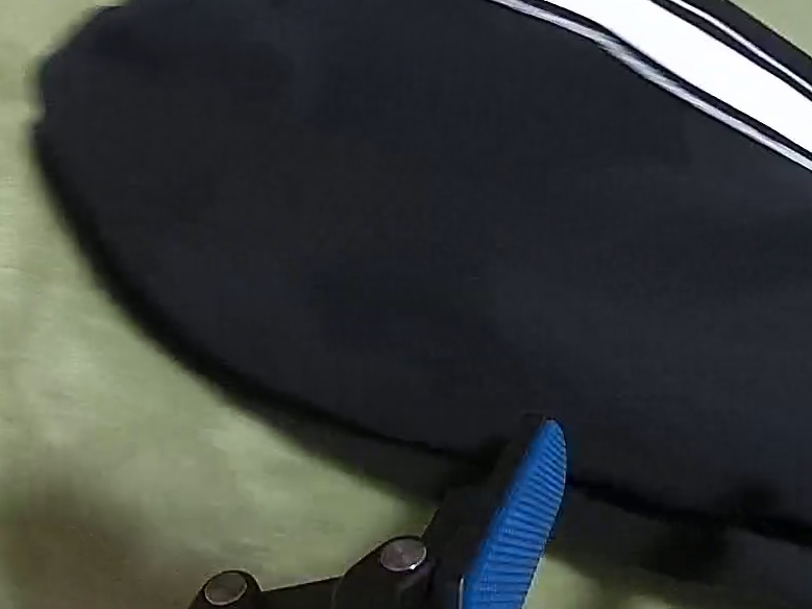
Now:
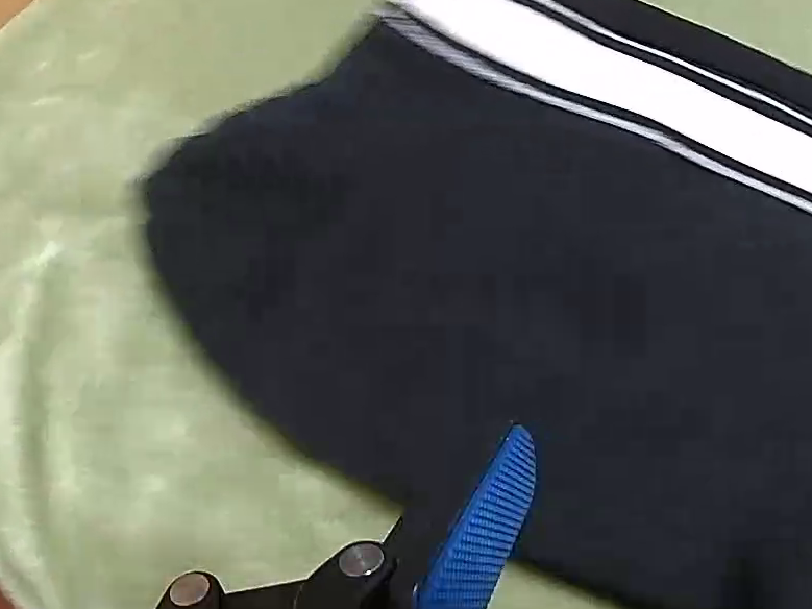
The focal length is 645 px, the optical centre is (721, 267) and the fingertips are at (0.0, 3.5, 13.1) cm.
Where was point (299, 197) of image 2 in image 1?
[225, 89]
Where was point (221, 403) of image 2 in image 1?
[137, 331]
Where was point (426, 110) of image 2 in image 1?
out of view
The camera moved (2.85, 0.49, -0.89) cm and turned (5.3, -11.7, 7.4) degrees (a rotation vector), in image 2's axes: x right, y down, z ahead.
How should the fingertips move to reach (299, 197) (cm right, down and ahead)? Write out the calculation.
Match in image 1: (225, 89)
Lens distortion: too large to triangulate
Depth ≈ 17.9 cm
Right of the camera ≈ -14.0 cm
Down from the camera ≈ -2.3 cm
From the fingertips = (right, down, depth) − fingertips = (-14.0, -2.3, 17.9) − (0.0, 3.5, 13.1) = (-14.0, -5.8, 4.8) cm
Would the fingertips close on that exact spot? no
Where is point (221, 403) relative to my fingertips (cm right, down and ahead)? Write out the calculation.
Match in image 1: (137, 331)
Lens distortion: too large to triangulate
Depth ≈ 14.3 cm
Right of the camera ≈ -14.6 cm
Down from the camera ≈ 4.0 cm
From the fingertips = (right, down, depth) − fingertips = (-14.6, 4.0, 14.3) − (0.0, 3.5, 13.1) = (-14.6, 0.5, 1.2) cm
Would the fingertips close on that exact spot? no
